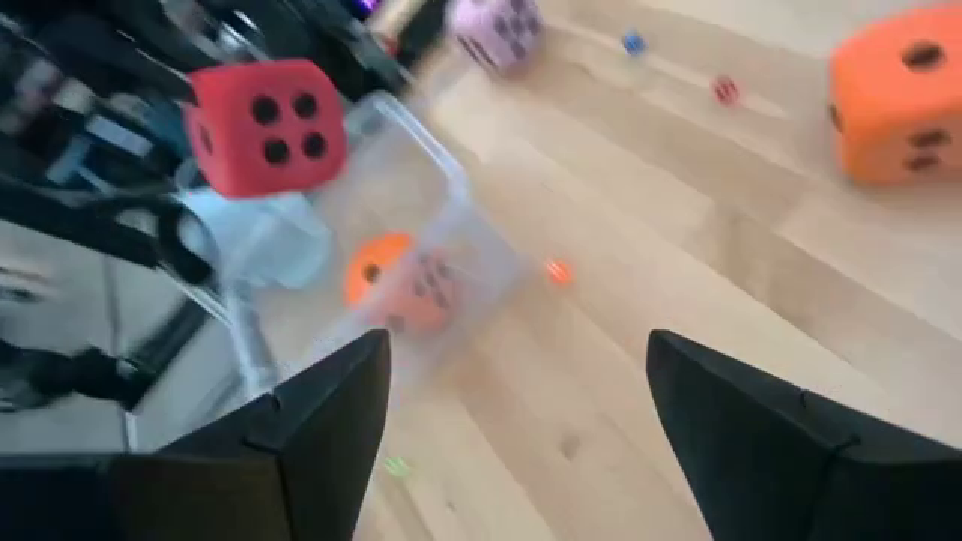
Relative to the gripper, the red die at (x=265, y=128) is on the left.
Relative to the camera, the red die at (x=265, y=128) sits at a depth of 30.1 centimeters.
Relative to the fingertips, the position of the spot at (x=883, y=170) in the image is higher.
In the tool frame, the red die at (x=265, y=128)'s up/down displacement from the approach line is 3.0 centimeters up.
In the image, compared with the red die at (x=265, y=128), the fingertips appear lower.
